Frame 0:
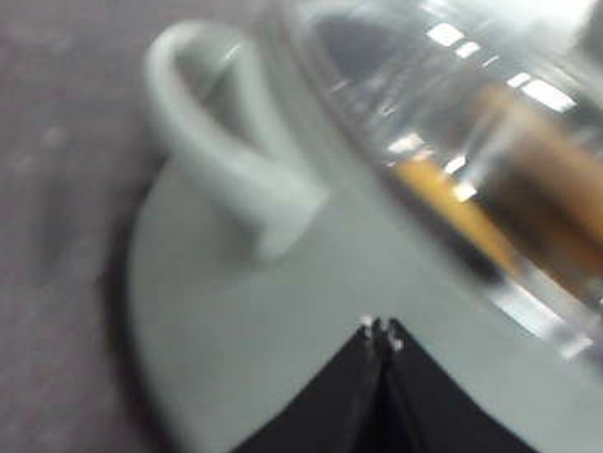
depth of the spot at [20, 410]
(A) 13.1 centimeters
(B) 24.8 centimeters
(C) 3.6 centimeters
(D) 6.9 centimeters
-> (B) 24.8 centimeters
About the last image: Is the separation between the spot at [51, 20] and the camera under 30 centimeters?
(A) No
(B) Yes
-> (A) No
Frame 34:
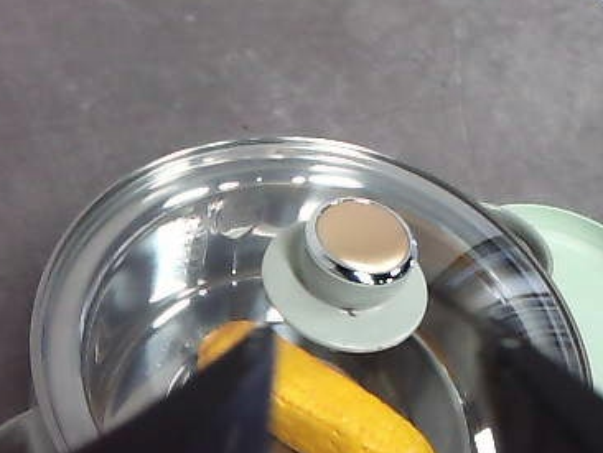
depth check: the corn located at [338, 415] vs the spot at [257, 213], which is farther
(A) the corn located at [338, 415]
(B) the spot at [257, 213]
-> (B) the spot at [257, 213]
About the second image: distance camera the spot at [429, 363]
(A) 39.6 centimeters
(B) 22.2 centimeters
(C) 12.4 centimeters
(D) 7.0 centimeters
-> (A) 39.6 centimeters
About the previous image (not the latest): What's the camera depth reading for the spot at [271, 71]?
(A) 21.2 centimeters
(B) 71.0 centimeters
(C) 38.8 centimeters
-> (A) 21.2 centimeters
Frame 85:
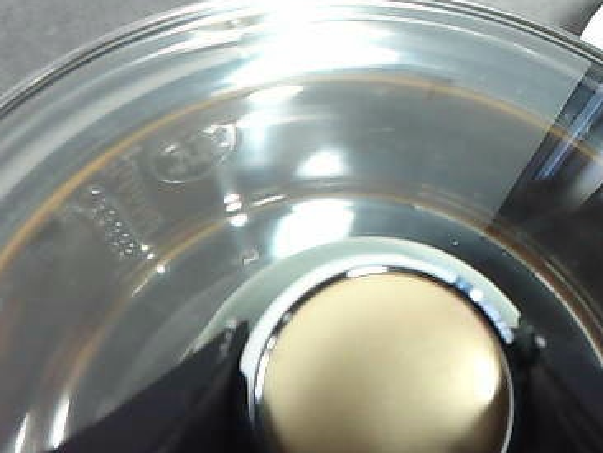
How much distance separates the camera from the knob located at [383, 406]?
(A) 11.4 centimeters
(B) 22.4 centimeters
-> (A) 11.4 centimeters
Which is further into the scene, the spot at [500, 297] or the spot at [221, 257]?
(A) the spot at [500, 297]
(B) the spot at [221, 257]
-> (B) the spot at [221, 257]
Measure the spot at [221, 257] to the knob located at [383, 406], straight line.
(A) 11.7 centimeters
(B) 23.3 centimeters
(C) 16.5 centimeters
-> (A) 11.7 centimeters
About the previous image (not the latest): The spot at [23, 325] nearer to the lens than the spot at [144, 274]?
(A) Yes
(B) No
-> (B) No
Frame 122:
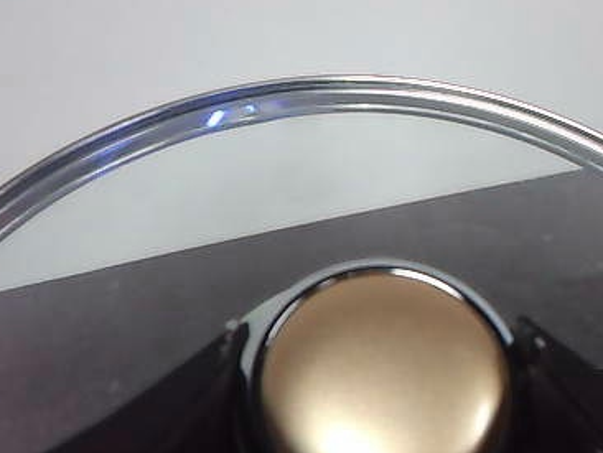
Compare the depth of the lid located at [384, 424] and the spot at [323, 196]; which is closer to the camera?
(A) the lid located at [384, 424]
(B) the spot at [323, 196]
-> (A) the lid located at [384, 424]
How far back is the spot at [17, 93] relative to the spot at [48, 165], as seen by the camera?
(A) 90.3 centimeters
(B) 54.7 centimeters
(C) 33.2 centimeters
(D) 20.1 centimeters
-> (B) 54.7 centimeters
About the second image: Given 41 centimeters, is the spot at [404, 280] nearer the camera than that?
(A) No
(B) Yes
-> (B) Yes
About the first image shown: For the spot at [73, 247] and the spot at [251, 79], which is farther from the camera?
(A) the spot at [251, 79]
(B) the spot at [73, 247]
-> (B) the spot at [73, 247]
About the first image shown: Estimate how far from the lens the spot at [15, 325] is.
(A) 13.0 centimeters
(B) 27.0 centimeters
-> (B) 27.0 centimeters
